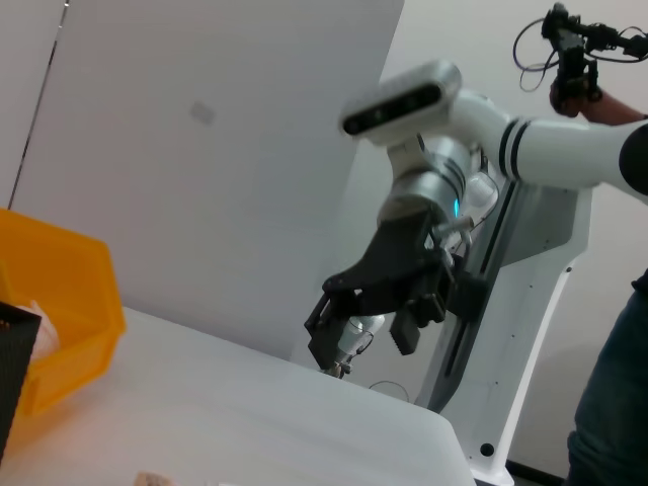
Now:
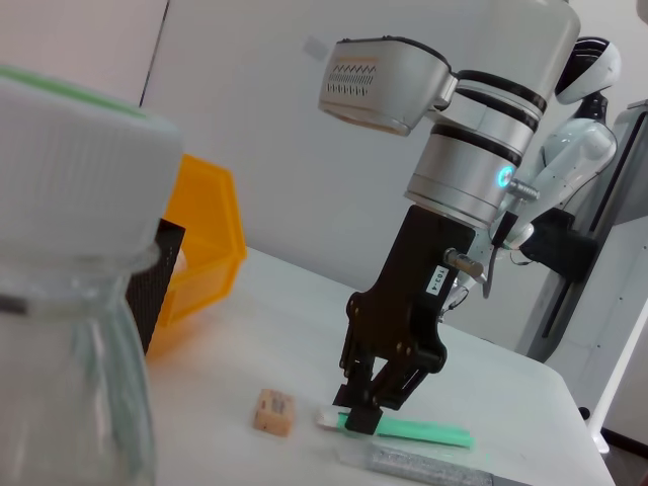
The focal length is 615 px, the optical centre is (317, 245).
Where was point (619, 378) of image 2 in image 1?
[517, 412]
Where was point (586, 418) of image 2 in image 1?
[490, 455]
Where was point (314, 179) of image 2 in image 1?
[205, 240]
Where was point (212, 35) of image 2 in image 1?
[94, 100]
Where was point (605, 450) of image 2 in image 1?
[510, 483]
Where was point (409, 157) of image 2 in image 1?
[298, 216]
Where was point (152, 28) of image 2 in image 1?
[30, 94]
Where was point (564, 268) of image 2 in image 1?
[460, 309]
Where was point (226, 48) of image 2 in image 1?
[110, 112]
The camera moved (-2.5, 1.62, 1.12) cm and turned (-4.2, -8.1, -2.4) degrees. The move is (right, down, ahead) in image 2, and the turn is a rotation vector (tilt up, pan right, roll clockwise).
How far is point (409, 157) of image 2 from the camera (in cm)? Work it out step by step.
Same point in image 1: (298, 216)
Lens distortion: small
Without the rotation = (298, 216) rotated by (4.2, 8.1, 2.4) degrees = (388, 171)
Parallax in x = 388 - 409 = -21 px
Pixels from centre = 388 - 317 = 71 px
Depth = (focal length · move right - pixels from centre · move ahead) / parallax = (615 · (-2.5) - 71 · 1.12) / (-21) = (-1537.5 - 79.52) / (-21) = -1617.02 / (-21) = 77.0 cm
